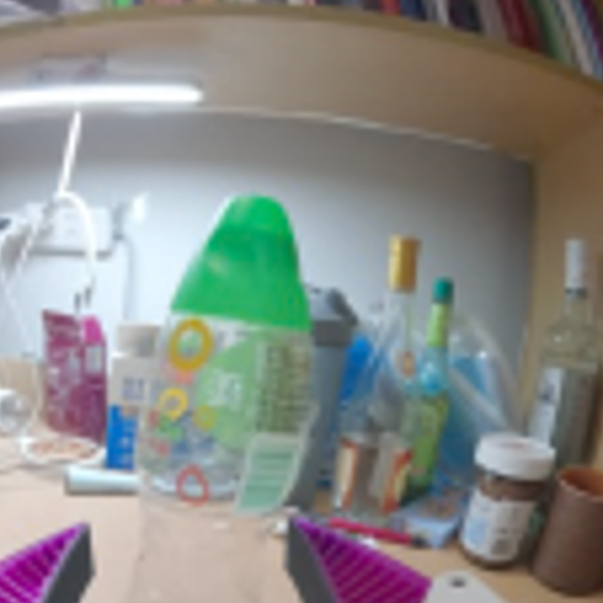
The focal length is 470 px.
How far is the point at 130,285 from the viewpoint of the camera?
710mm

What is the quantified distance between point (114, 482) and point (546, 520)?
410mm

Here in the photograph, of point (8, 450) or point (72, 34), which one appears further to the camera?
point (8, 450)

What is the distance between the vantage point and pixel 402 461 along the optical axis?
0.42m

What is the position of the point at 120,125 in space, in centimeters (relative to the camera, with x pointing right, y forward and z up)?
(-28.7, 70.5, 30.4)

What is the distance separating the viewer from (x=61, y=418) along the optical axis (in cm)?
52.4

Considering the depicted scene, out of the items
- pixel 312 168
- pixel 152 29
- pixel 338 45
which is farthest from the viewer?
pixel 312 168

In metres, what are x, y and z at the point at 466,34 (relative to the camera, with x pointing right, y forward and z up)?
(0.167, 0.355, 0.242)

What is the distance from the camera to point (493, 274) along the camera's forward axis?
2.428ft

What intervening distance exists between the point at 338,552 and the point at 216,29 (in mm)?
417

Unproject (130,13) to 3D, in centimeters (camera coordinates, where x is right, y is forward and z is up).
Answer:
(-13.5, 34.7, 26.9)

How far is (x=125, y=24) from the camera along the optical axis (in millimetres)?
353

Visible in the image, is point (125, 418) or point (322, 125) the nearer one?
point (125, 418)

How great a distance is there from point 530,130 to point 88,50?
522 mm

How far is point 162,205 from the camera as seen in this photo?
712 mm

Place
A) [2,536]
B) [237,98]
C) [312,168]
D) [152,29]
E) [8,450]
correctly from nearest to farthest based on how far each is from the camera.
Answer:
[2,536]
[152,29]
[8,450]
[237,98]
[312,168]

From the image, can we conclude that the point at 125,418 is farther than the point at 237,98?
No

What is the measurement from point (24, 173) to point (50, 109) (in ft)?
0.70

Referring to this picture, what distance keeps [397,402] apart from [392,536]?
12.6 centimetres

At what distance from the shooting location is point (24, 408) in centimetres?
50.8

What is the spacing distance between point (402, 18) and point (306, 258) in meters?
0.42

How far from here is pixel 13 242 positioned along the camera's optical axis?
0.65 meters

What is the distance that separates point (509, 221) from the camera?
0.74m
